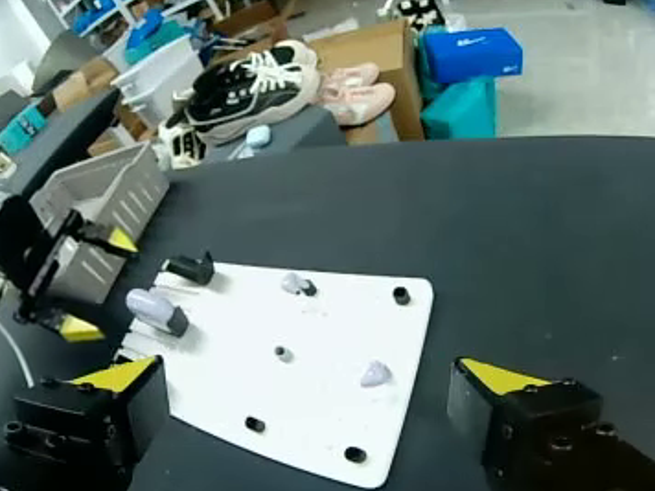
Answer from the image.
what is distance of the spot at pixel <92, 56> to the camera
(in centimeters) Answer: The spot at pixel <92, 56> has a depth from the camera of 317.1cm.
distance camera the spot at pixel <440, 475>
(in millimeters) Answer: Seen from the camera, the spot at pixel <440, 475> lies at a depth of 207mm.
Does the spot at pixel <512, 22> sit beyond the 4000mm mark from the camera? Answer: no
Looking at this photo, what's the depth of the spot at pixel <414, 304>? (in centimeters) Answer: Along the camera's viewing axis, the spot at pixel <414, 304> is 28.4cm out.
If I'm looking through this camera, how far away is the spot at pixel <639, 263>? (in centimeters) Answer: The z-distance from the camera to the spot at pixel <639, 263> is 22.9cm.
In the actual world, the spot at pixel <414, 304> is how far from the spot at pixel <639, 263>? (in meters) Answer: The spot at pixel <414, 304> and the spot at pixel <639, 263> are 0.186m apart.
